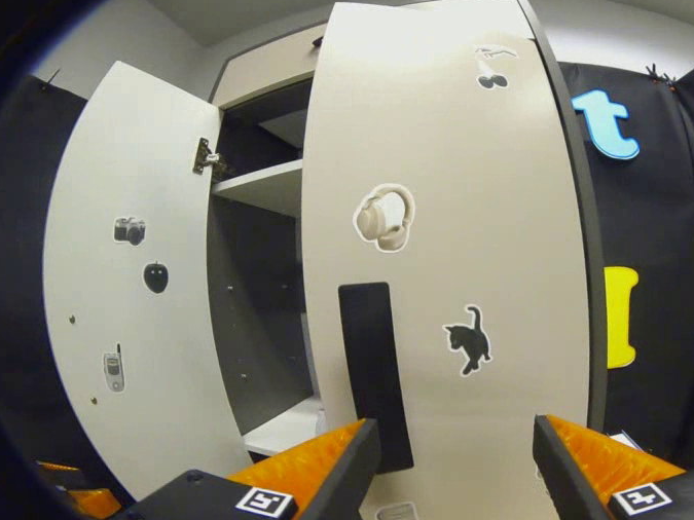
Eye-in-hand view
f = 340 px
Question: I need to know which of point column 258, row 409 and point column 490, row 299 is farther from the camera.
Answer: point column 258, row 409

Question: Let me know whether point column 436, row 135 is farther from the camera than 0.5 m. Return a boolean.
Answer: false

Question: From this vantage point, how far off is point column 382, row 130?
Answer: 0.313 m

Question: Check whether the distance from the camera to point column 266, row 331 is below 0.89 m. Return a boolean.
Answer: true

